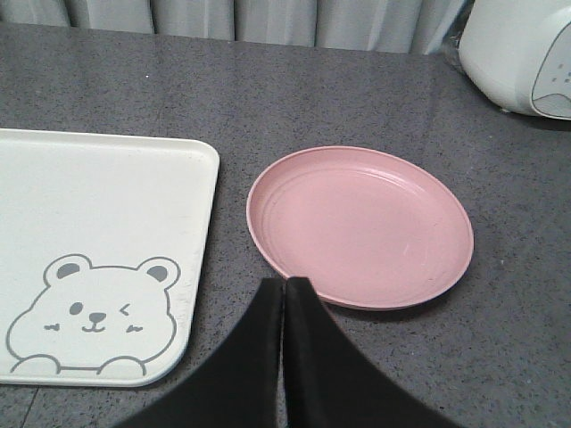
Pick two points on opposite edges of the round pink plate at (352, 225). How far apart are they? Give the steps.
Physical size ≈ 19.4 cm
Opposite edges: (250, 191), (467, 264)
Size in the image = √((467 − 250)² + (264 − 191)²) = 229 px
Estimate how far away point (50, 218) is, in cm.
39.7
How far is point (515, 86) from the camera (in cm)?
55.0
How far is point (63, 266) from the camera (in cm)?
36.0
